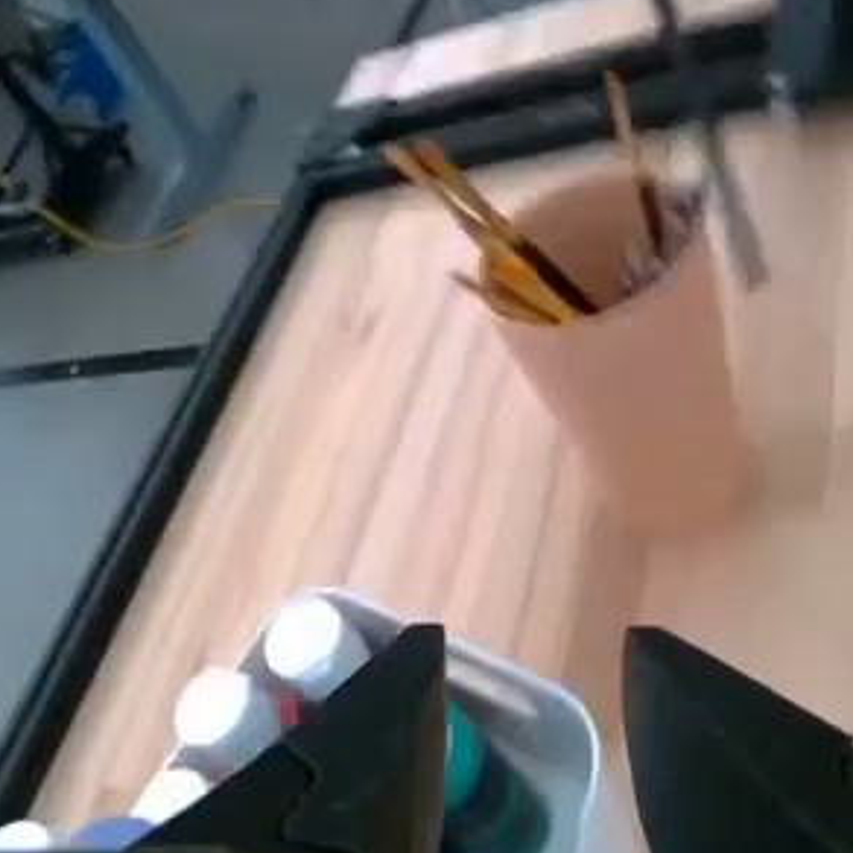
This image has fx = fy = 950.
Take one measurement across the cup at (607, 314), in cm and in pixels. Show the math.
True size: about 13.5 cm
Edges: (586, 176), (641, 526)
Size in the image = sqrt((641 - 586)^2 + (526 - 176)^2) = 354 px
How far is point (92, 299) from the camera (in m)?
2.710
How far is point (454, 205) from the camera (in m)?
0.316
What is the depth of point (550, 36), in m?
0.648
